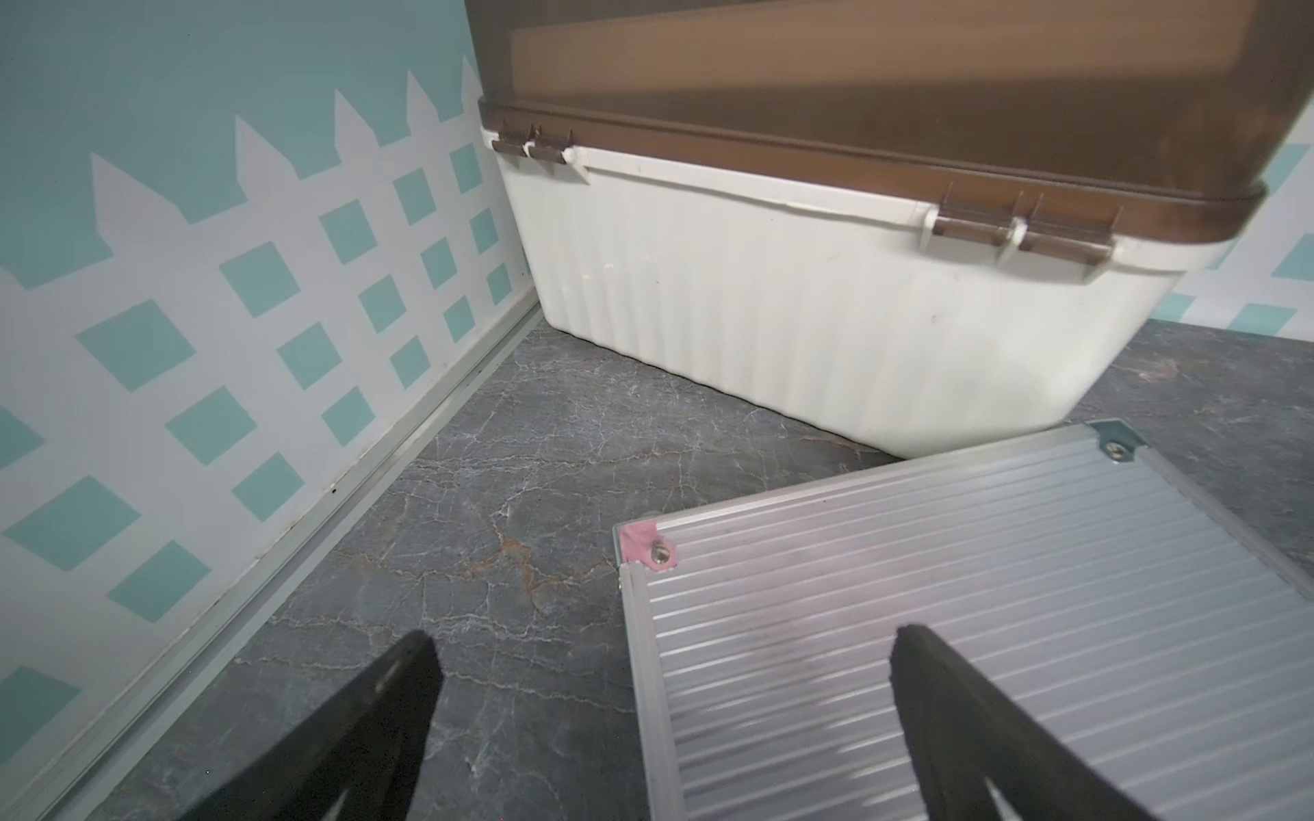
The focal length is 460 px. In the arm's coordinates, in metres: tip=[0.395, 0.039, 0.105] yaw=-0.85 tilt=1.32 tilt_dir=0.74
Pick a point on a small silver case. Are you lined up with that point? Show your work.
Small silver case: at (996, 640)
Where the gripper would land, going straight down: (669, 718)
Gap right in the picture ≈ 0.094 m
Gap up in the picture ≈ 0.017 m
Picture right, in the arm's axes = (cos(yaw), sin(yaw)) = (cos(-0.85), sin(-0.85)) = (0.660, -0.751)
Picture up, in the arm's axes = (-sin(yaw), cos(yaw)) = (0.751, 0.660)
Move = gap right × picture right + gap up × picture up = 0.094 × (0.660, -0.751) + 0.017 × (0.751, 0.660) = (0.075, -0.059) m
New position = tip + move = (0.395, 0.039) + (0.075, -0.059) = (0.470, -0.020) m
Distance to move = √(0.075² + (-0.059)²) = 0.095 m
Lined up (within 0.02 m)? 0.095 ≥ 0.02, so no
